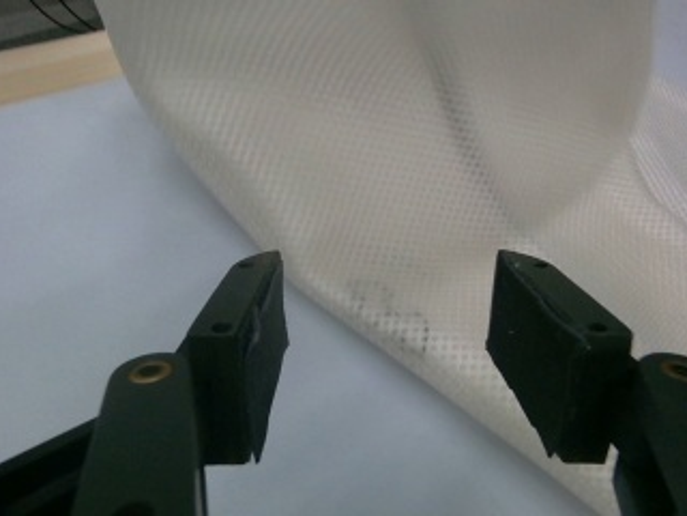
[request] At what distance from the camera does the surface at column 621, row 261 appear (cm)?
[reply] It's roughly 24.8 centimeters from the lens.
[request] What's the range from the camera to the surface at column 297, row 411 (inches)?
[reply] 7.7 inches, roughly.
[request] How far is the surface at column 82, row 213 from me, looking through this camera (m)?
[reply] It's 0.220 meters away.
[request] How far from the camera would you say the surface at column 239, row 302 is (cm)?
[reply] About 8.2 centimeters from the camera.
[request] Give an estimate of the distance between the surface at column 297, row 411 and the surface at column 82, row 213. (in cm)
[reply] Approximately 13.7 centimeters.
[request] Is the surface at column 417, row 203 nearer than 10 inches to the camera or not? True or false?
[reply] True.
